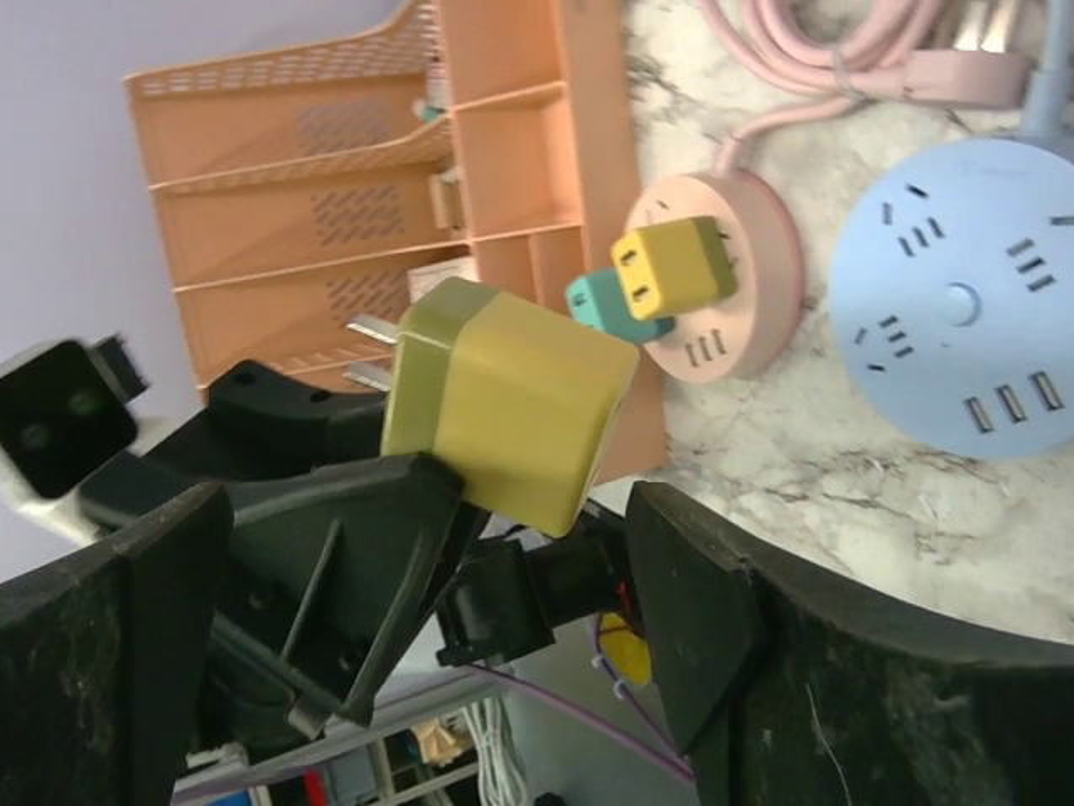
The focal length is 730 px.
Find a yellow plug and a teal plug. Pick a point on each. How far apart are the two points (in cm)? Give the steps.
Yellow plug: pixel (670, 257), depth ≈ 33.3 cm
Teal plug: pixel (594, 292), depth ≈ 38.1 cm
Difference in the image plane ≈ 2.8 cm
Depth difference = 38.1 − 33.3 = 4.8 cm
Straight-line distance = √(difference in the image plane² + depth difference²) = √(2.8² + 4.8²) = 5.6 cm
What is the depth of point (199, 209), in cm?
64.3
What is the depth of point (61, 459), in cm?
23.0
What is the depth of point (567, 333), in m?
0.139
